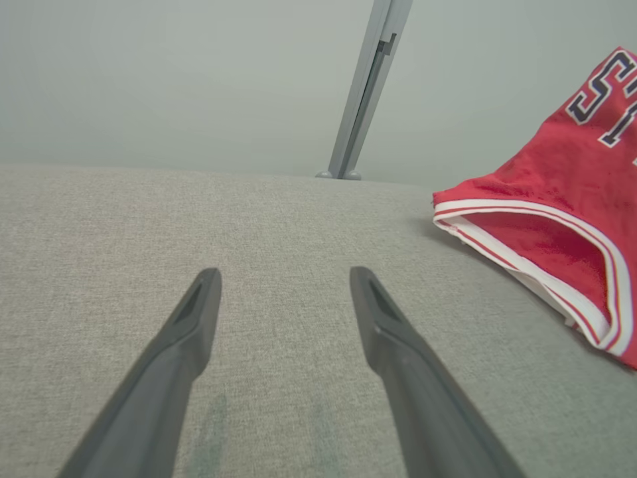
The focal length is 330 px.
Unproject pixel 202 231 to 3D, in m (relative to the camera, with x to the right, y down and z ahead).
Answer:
(-0.090, -0.005, 0.250)

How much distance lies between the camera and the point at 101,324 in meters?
0.169

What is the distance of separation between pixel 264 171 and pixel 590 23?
706mm

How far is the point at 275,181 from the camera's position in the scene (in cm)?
36.3

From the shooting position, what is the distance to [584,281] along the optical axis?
0.263 meters

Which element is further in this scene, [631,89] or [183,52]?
[183,52]

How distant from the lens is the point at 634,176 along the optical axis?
0.871ft

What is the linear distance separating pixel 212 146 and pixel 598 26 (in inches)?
31.35

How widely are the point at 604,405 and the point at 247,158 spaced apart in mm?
576

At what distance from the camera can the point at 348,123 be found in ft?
2.111

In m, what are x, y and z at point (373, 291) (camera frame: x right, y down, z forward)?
(0.015, 0.015, 0.094)

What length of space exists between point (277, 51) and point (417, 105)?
306 millimetres

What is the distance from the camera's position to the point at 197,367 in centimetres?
7.9

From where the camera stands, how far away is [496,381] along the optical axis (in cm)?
19.9

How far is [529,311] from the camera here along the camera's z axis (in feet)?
0.846

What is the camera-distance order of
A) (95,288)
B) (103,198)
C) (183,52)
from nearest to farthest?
(95,288)
(103,198)
(183,52)

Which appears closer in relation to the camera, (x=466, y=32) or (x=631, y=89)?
(x=631, y=89)

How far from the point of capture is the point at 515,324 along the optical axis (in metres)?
0.242

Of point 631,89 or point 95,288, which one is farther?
point 631,89

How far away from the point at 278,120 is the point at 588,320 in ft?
1.690

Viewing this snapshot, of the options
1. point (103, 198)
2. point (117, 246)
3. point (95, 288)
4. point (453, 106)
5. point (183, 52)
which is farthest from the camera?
point (453, 106)

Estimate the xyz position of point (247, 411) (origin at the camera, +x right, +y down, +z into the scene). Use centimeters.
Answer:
(-3.3, 8.1, 15.3)

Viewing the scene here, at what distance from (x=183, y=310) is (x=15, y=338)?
13.9 cm
